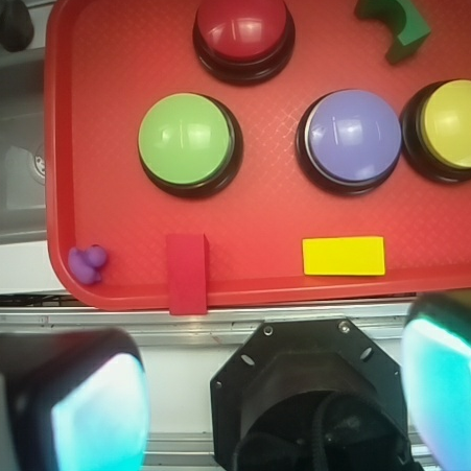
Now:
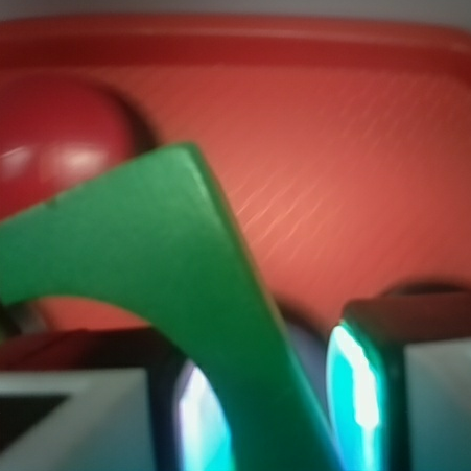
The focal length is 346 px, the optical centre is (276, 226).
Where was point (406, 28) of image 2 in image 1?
out of view
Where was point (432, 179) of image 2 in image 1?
[438, 34]
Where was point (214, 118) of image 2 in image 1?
[316, 8]
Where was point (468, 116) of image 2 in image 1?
[456, 0]
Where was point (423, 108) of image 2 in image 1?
out of view
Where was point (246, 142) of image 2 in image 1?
[335, 19]
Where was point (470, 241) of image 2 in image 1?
[462, 67]
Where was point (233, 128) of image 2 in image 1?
[327, 13]
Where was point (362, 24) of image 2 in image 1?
out of view
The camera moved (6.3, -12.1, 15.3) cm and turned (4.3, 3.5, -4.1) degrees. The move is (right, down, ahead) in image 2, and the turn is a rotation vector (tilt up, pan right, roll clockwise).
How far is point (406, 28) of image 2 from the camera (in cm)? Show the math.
In image 1: out of view, so can't triangulate
Depth ≈ 16.9 cm
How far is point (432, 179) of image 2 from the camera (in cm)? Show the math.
In image 1: (438, 34)
Lens distortion: too large to triangulate
Depth ≈ 18.0 cm
